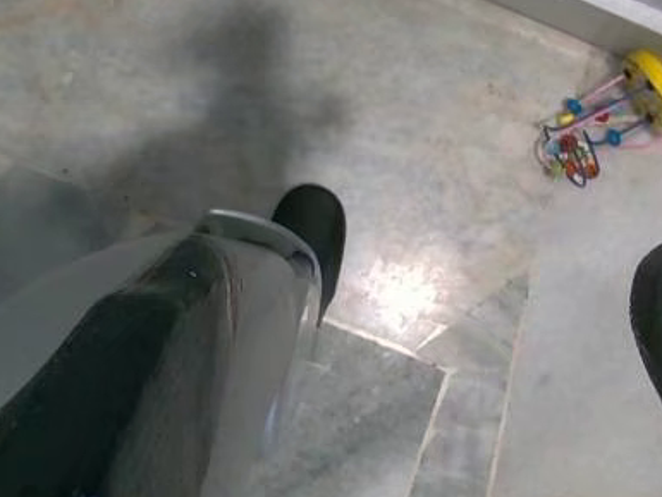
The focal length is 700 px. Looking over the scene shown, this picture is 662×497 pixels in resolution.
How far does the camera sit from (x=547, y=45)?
611 mm

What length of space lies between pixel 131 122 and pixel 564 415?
48.3 centimetres

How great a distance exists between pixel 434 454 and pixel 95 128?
1.420ft

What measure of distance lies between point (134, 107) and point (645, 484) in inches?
23.32

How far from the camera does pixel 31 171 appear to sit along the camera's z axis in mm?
641

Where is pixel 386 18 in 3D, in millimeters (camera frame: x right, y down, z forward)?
(49, -207, 614)

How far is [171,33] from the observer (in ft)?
2.05

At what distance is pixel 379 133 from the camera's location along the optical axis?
62.6 centimetres

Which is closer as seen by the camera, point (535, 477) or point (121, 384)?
point (121, 384)

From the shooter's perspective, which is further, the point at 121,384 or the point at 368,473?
the point at 368,473

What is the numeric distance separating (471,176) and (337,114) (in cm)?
13.5

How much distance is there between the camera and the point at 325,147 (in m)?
0.63

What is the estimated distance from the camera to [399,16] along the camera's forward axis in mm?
614

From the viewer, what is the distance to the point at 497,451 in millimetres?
649

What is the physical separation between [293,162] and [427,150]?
12.2 cm

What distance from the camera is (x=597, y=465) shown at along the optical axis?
0.65 metres

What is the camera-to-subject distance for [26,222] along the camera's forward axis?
646 mm

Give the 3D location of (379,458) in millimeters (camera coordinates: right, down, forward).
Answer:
(45, 196, 653)

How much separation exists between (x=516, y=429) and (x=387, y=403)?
0.12 m

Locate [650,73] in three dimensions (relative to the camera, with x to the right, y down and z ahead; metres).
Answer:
(0.258, -0.142, 0.539)
